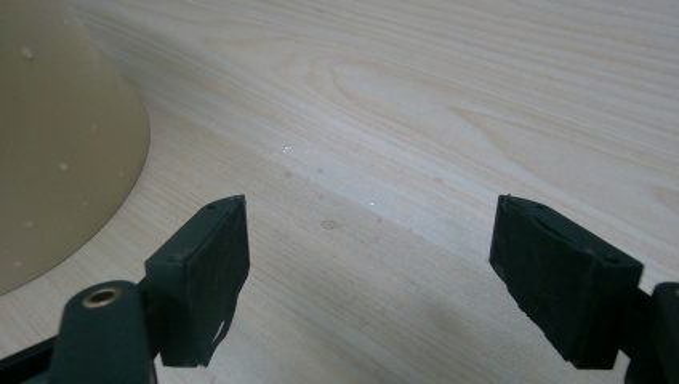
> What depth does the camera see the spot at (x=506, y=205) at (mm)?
89 millimetres
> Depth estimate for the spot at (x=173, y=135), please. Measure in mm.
176 millimetres
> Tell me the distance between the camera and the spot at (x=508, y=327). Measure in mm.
117 millimetres
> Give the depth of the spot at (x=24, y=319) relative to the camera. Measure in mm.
132 millimetres
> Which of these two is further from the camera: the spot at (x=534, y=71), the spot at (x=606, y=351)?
The spot at (x=534, y=71)
